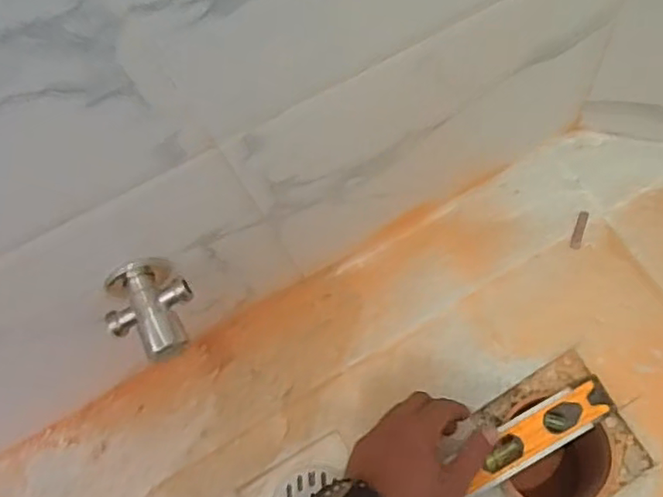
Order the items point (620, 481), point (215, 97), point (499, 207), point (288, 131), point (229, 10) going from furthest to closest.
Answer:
point (499, 207), point (620, 481), point (288, 131), point (215, 97), point (229, 10)

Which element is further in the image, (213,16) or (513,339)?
(513,339)

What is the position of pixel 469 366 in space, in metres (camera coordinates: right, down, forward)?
(0.133, 0.112, 0.569)

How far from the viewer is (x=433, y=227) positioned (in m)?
0.616

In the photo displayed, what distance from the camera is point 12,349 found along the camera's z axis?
476 mm

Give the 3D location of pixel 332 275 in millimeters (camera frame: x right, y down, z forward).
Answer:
(4, 27, 617)

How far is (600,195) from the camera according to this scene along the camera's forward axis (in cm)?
60.3

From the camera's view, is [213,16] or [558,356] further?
[558,356]

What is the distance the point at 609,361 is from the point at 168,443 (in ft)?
1.376

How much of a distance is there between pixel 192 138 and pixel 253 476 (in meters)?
0.337

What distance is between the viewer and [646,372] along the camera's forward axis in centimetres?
53.7

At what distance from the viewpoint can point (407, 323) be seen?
59.6cm

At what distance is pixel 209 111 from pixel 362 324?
11.92 inches

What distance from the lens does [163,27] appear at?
299 millimetres

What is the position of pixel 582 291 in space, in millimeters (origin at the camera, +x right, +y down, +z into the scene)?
(249, 42, 576)

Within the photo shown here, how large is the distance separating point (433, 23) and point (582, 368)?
0.353 meters

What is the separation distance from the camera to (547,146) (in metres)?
0.633

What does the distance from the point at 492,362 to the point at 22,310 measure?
0.379 m

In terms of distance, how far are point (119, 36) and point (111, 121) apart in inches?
2.18

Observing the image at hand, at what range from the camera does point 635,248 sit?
576 mm

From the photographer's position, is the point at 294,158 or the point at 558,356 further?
the point at 558,356

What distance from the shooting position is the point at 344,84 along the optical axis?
1.278 ft

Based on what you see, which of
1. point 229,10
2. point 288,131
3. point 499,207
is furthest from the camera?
point 499,207
